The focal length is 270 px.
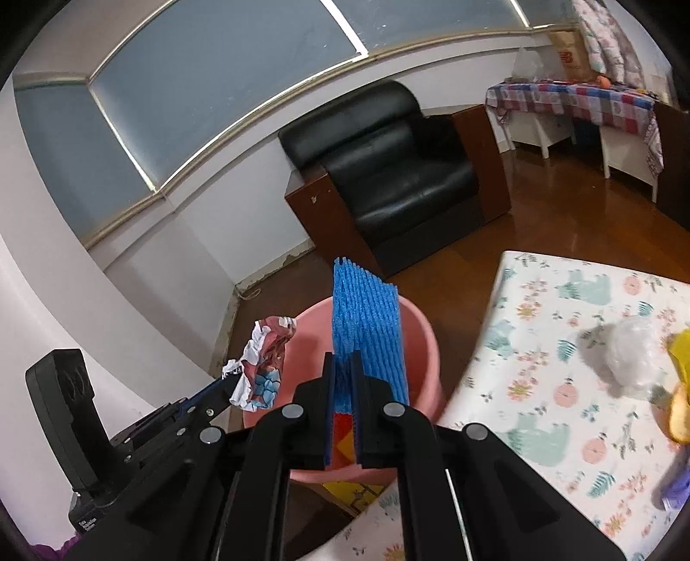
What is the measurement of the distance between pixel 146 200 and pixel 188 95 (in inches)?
27.30

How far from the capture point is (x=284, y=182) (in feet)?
5.00

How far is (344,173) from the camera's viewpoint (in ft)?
4.08

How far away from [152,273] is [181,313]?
10.71 inches

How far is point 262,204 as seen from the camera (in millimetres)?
1580

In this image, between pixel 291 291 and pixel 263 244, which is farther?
pixel 263 244

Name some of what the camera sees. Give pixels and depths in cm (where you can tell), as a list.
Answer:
- patterned mat [561,345]: 17.7 cm
- clear plastic wad [630,358]
- blue foam net [367,328]
- yellow scrap [679,345]

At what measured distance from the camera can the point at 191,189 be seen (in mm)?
1394

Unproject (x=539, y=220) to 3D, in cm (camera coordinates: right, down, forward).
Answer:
(88.4, -32.8, 92.7)

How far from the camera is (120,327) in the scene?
0.63 m

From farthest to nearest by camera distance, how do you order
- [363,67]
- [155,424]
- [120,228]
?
1. [363,67]
2. [120,228]
3. [155,424]

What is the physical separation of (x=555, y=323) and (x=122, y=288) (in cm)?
139.7

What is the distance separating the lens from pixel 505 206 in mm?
1015

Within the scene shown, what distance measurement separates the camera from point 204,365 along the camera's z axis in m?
1.23

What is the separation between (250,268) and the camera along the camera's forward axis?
6.025 ft

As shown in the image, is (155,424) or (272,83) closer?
(155,424)

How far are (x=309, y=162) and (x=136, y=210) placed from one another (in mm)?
1009

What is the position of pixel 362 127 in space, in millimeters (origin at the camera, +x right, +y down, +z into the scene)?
(101, -874, 1209)
